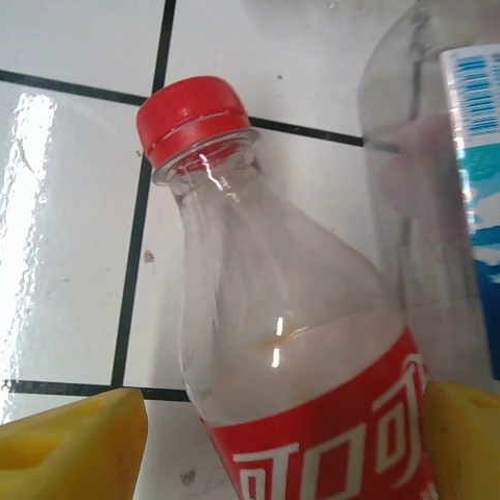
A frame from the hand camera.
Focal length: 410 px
> Does moving the red cap near (200,108) leftward, as the camera sees it, eat into the gap between it and the red-labelled bottle near (304,370)?
No.
> Which direction, right or left, must x grow across the image so that the red-labelled bottle near (304,370) gets a larger x than the red cap near (200,108)?
Right.
